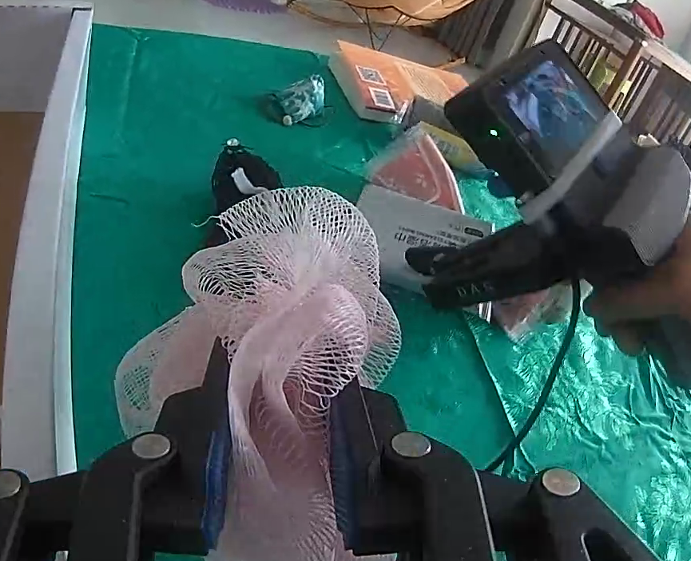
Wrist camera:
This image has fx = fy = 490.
Operator: Can you tell how far pixel (495, 160) is from the camera? (in mm) Say it as you would aloud.
Robot: two hundred six millimetres
Operator: Which one is closer to the lens, pixel (583, 444) or pixel (503, 328), in this image?
Robot: pixel (583, 444)
Operator: how far away is pixel (41, 436) from the camera in this shot
(in mm) Say it as you would aloud.
Robot: one hundred twelve millimetres
Operator: Please estimate how far pixel (503, 328) lies from pixel (41, 436). (in mm) Say it as you would aloud.
Robot: three hundred eighteen millimetres
